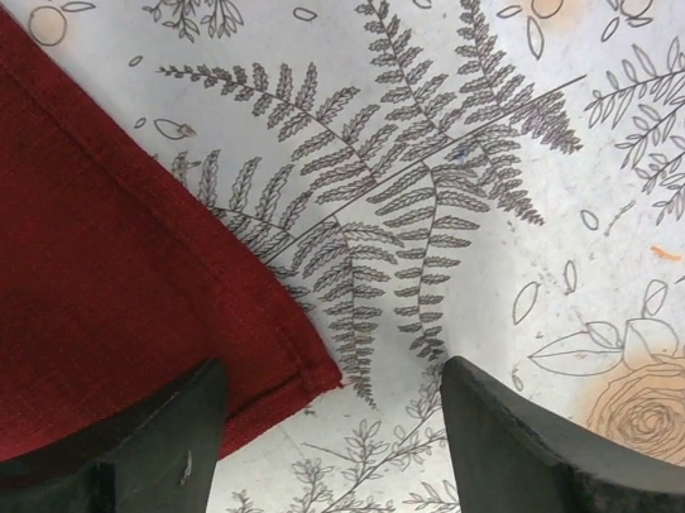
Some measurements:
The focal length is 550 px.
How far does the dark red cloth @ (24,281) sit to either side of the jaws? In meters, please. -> It comes to 0.078 m left.
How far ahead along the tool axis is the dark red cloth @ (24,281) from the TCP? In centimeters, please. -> 1.0 cm forward.
